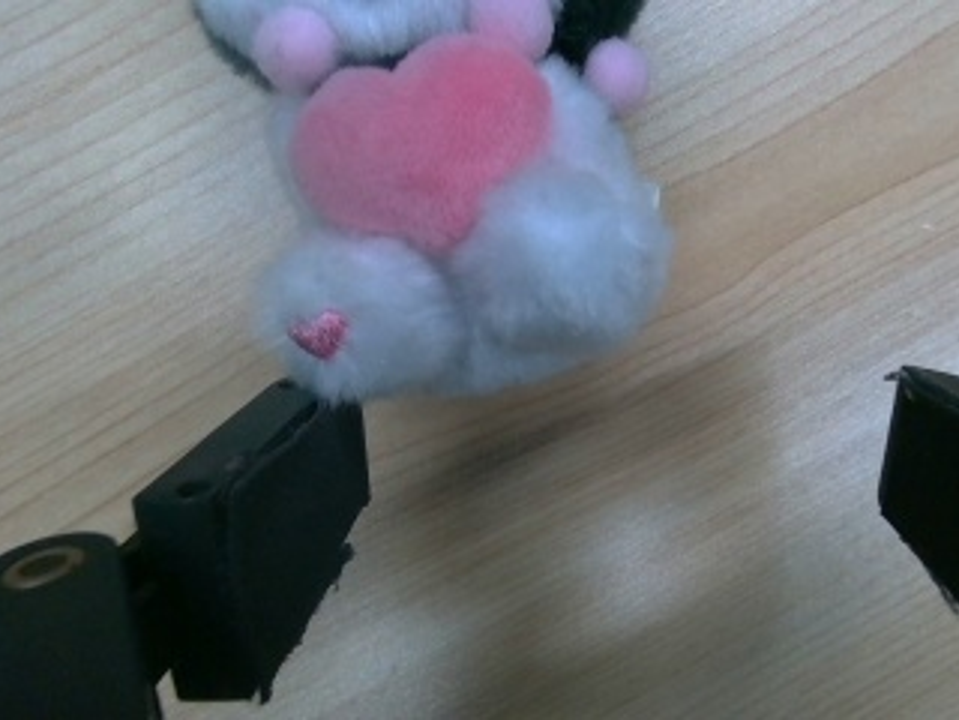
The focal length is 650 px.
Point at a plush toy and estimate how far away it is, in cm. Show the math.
Position in the image: (472, 274)
Edge pixels: (264, 276), (626, 147)
Size in pixels = √((626 − 264)² + (276 − 147)²) = 384 px
Physical size ≈ 4.8 cm
Depth = focal length × physical size / size in pixels = 650 × 4.8 / 384 = 8.1 cm
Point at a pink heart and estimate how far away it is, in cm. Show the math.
Position in the image: (421, 133)
Edge pixels: (338, 225), (495, 44)
Size in pixels = √((495 − 338)² + (225 − 44)²) = 240 px
Physical size ≈ 2.8 cm
Depth = focal length × physical size / size in pixels = 650 × 2.8 / 240 = 7.6 cm
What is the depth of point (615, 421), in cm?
12.4
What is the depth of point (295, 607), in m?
0.074
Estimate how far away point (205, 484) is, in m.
0.064
